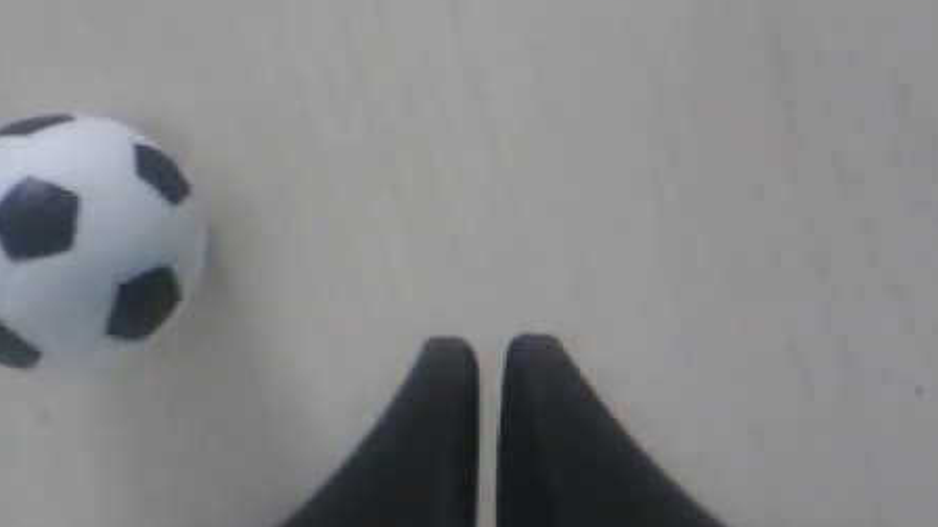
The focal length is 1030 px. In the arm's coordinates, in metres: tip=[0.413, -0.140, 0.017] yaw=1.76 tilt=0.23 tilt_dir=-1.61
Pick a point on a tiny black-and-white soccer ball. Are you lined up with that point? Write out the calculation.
Tiny black-and-white soccer ball: at (65, 228)
Where the gripper would land: (554, 336)
Error right in the image ≈ -0.057 m
Error up in the image ≈ 0.023 m
Image right, in the arm's axes = (cos(yaw), sin(yaw)) = (cos(1.76), sin(1.76)) = (-0.188, 0.982)
Image up, in the arm's axes = (-sin(yaw), cos(yaw)) = (-0.982, -0.188)
Move = error right × image right + error up × image up = -0.057 × (-0.188, 0.982) + 0.023 × (-0.982, -0.188) = (-0.012, -0.060) m
Goal = tip + move = (0.413, -0.140) + (-0.012, -0.060) = (0.401, -0.200) m
Distance to move = √((-0.012)² + (-0.060)²) = 0.061 m
Lined up (within 0.02 m)? 0.061 ≥ 0.02, so no
